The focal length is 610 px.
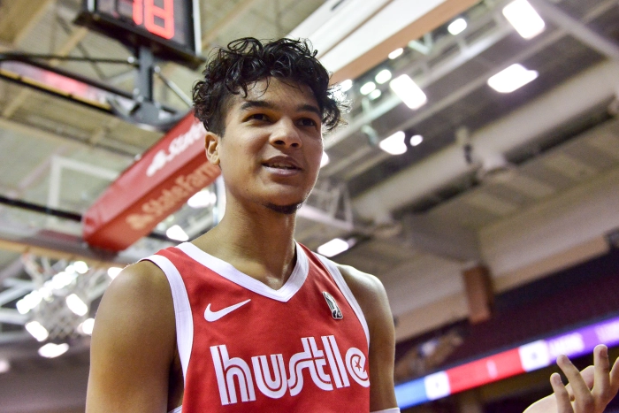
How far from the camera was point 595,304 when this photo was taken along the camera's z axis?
10.1 metres

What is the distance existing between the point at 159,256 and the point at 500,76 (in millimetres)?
7630

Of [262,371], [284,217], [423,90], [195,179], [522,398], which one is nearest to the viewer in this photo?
[262,371]

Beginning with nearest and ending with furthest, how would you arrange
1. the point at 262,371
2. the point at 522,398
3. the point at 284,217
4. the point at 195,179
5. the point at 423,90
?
the point at 262,371 < the point at 284,217 < the point at 195,179 < the point at 423,90 < the point at 522,398

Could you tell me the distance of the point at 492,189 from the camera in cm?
1218

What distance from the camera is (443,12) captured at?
3.36m

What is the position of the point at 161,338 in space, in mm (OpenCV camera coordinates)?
(-299, 266, 1233)

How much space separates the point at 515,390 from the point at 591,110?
17.4 feet

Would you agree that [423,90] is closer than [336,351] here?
No

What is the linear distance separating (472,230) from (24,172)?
9238 mm

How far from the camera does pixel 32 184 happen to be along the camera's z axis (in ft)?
33.8

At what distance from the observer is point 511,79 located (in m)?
8.18

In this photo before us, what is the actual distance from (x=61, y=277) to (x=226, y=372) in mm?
9880

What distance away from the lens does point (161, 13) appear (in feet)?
14.0

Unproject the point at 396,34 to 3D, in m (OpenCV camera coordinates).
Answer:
(0.50, -0.98, 3.50)

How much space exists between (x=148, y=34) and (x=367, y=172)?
7806mm

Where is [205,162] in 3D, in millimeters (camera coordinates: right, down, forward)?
(-649, -276, 3812)

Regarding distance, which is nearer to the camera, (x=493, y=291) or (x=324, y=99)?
(x=324, y=99)

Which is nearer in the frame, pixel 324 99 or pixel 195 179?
pixel 324 99

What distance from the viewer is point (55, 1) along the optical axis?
297 inches

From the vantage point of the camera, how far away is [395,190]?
1094cm

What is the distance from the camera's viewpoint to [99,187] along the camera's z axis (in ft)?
36.5

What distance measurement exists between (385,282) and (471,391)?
3.81 metres
